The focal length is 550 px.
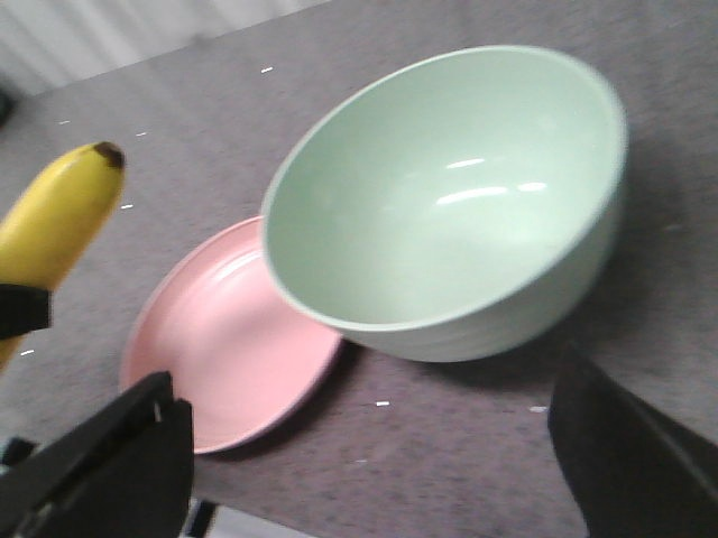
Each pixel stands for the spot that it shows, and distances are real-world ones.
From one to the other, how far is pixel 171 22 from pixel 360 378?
2.482 ft

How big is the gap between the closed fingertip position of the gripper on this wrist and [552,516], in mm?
177

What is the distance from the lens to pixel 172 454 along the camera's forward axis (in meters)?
0.107

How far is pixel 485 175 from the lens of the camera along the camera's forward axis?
367 mm

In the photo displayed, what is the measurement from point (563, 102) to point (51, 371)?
0.475m

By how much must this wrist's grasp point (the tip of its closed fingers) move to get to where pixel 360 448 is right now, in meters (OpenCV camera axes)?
(0.000, 0.077, 0.195)

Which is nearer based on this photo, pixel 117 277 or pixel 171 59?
pixel 117 277

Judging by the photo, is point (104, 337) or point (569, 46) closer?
point (569, 46)

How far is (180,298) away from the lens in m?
0.454

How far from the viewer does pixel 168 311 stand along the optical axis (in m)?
0.449

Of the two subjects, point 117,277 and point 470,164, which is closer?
point 470,164

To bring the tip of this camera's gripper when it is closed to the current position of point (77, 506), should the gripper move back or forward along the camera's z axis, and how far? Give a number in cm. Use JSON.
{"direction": "back", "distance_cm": 4.1}

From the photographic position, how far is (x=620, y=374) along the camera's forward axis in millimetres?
271

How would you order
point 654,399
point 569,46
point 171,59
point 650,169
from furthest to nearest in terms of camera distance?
point 171,59
point 569,46
point 650,169
point 654,399

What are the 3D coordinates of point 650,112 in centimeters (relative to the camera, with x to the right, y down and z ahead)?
(19.4, -9.5, 36.7)

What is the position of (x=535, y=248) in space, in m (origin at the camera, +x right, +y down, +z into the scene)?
(0.107, -0.005, 0.328)

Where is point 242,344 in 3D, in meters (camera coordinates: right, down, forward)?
(-0.082, 0.065, 0.403)

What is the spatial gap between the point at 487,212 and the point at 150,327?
27.3cm

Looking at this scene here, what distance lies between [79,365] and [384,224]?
12.06 inches

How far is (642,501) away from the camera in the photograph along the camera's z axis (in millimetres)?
82

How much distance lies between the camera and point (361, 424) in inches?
12.64

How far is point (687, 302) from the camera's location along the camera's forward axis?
279mm

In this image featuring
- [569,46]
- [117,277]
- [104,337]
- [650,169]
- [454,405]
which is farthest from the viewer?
[117,277]

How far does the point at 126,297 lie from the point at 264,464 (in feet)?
0.846

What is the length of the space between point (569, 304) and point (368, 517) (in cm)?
14.8

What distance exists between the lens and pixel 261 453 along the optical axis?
34.2cm

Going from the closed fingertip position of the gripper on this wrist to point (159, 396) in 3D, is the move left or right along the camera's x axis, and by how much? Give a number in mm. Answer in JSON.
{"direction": "left", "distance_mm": 39}
